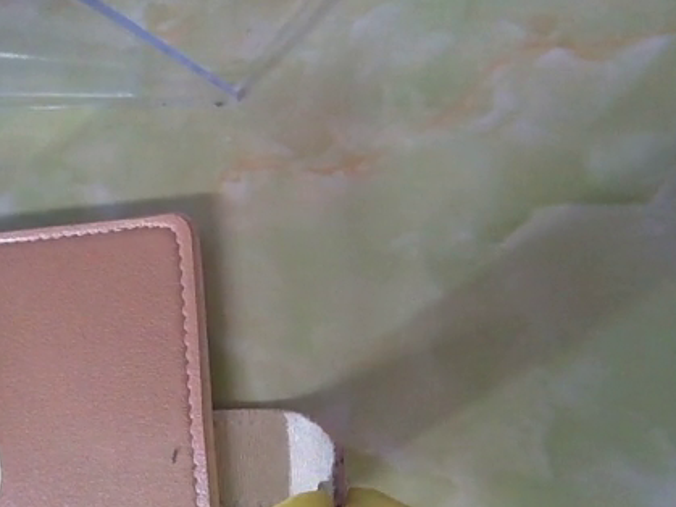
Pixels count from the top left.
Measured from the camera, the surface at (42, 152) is 146 millimetres away.
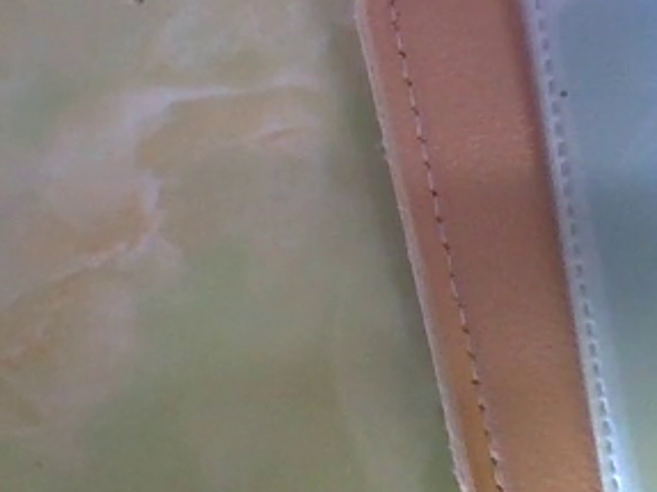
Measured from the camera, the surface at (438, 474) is 106 millimetres away.
